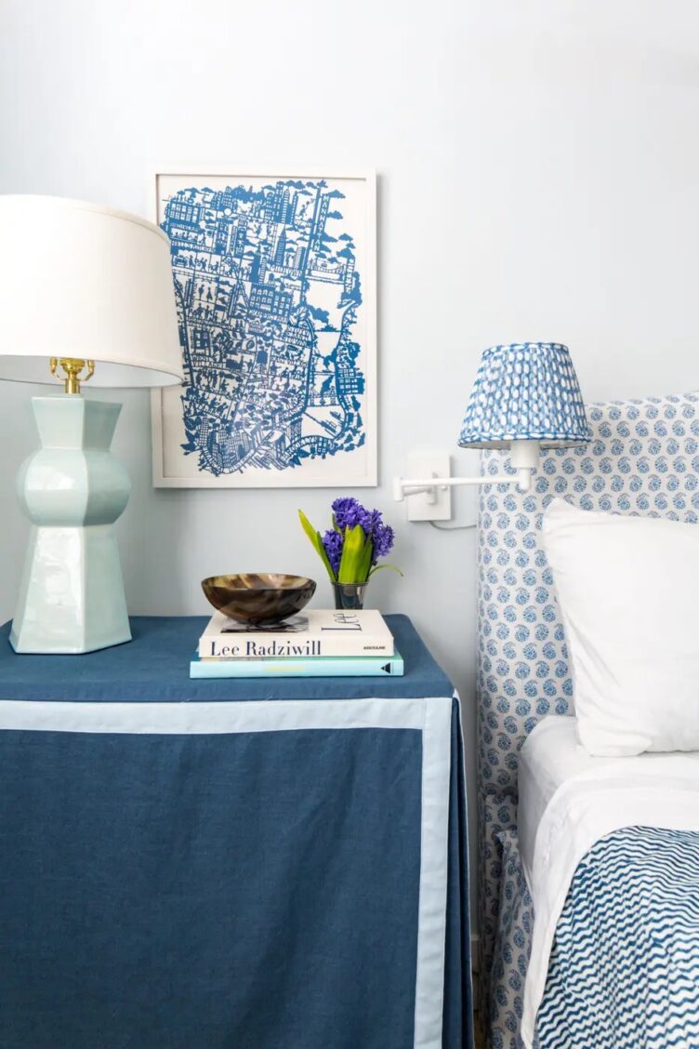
The white picture frame or the light blue book near (298, 667), which one's closer?
Answer:
the light blue book
camera to the white book with text near (300, 636) distance pls
A rough figure will do.
Answer:
about 137 cm
What's the distance between the surface at (234, 797) and the aqua ceramic lamp base near (72, 531)? A rough figure will do.
Answer:
about 45 cm
Depth order question: does the surface at (671, 838) come after the aqua ceramic lamp base going away from the camera? Write 1 for yes and 0 for no.
Answer:
0
Depth to the surface at (234, 797), please. A rough figure will do.
Answer:
about 132 cm
I need to know: is the surface at (659, 381) over 300 cm from the camera? Write 1 for yes and 0 for no.
Answer:
0
distance camera the surface at (153, 449)
A rough figure will do.
Answer:
about 172 cm
